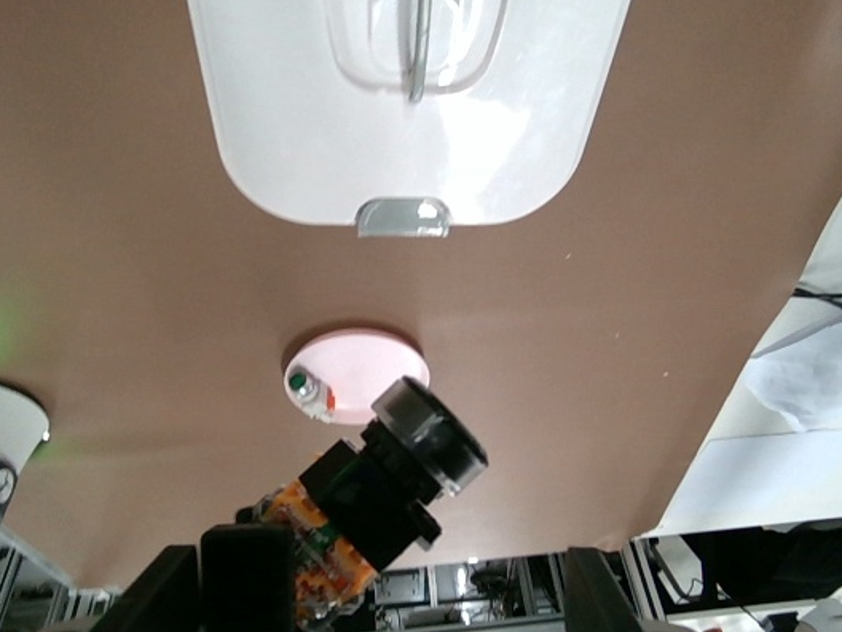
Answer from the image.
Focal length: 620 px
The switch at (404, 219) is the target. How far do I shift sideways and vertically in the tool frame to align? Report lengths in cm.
0.3 to the left, then 12.6 up

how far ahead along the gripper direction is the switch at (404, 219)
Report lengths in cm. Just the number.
27.4

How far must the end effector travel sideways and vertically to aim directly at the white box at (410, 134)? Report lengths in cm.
0.2 to the right, then 17.3 up

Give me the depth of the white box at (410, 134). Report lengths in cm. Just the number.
38.2

